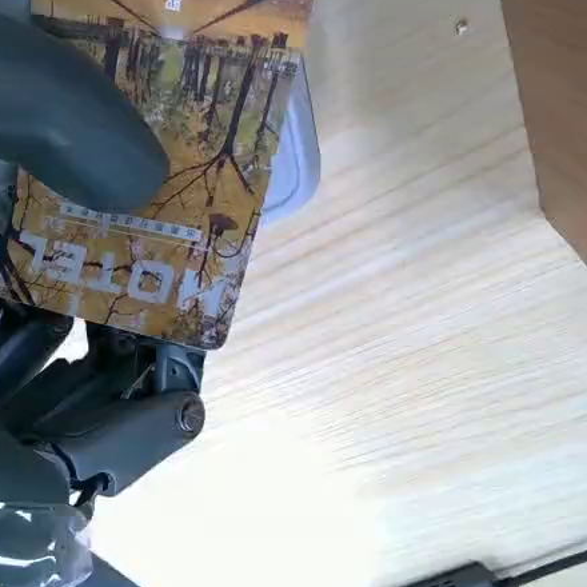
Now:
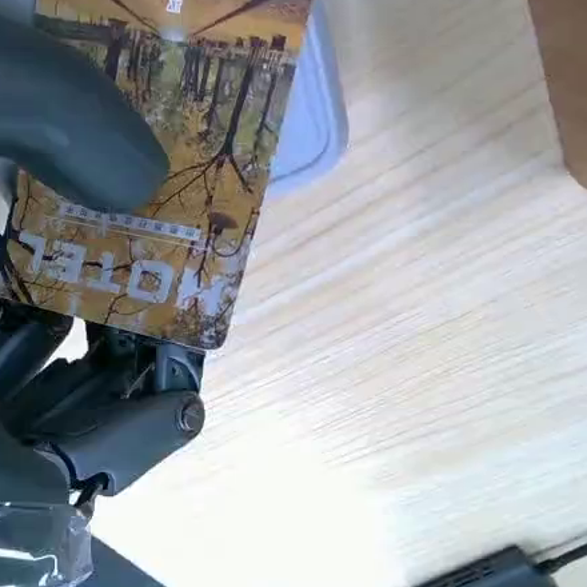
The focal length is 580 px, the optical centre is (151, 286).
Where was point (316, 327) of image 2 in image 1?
[289, 349]
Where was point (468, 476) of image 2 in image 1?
[435, 496]
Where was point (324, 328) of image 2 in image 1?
[297, 351]
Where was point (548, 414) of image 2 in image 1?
[515, 441]
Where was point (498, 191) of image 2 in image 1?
[473, 229]
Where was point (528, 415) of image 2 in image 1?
[495, 442]
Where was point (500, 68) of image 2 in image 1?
[480, 112]
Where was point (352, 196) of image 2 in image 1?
[329, 227]
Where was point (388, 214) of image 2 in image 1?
[364, 245]
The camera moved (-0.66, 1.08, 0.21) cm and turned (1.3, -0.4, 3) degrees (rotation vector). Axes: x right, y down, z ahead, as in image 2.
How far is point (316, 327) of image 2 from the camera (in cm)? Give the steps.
Same point in image 1: (289, 349)
Lens distortion: small
Without the rotation = (289, 349) rotated by (-1.3, 0.4, -3) degrees = (297, 355)
Shift in y = 355 − 327 = 28 px
Pixels from centre = 355 − 286 = 69 px
Depth = (focal length × move down − pixels from centre × move ahead) ÷ shift = (580 × 1.08 − 69 × 0.21) ÷ 28 = (626.4 − 14.49) ÷ 28 = 611.91 ÷ 28 = 21.9 cm
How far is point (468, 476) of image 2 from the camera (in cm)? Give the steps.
Same point in image 1: (435, 496)
Lens distortion: small
Without the rotation = (435, 496) rotated by (-1.3, 0.4, -3) degrees = (454, 496)
Shift in y = 496 − 476 = 20 px
Pixels from centre = 496 − 286 = 210 px
Depth = (focal length × move down − pixels from centre × move ahead) ÷ shift = (580 × 1.08 − 210 × 0.21) ÷ 20 = (626.4 − 44.1) ÷ 20 = 582.3 ÷ 20 = 29.1 cm
